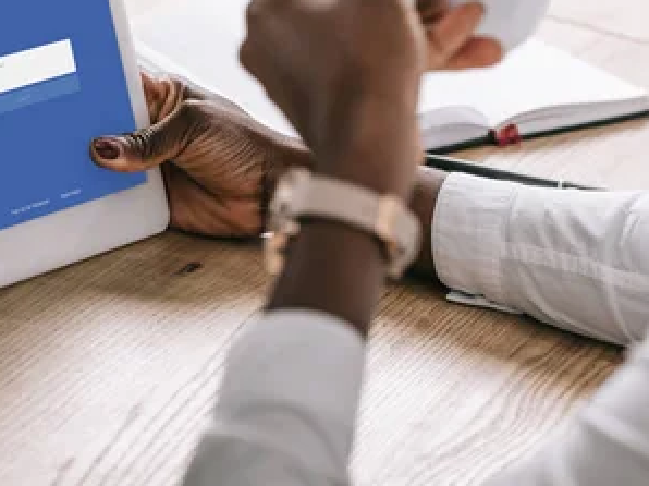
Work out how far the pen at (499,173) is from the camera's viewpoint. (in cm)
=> 130.0 cm
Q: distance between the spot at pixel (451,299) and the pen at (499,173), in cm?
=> 9.7 cm
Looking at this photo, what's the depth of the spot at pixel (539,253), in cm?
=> 122.2 cm
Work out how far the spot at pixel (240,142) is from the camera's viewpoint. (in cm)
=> 127.0 cm
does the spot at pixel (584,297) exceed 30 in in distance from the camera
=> yes
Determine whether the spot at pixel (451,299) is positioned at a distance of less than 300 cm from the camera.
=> yes
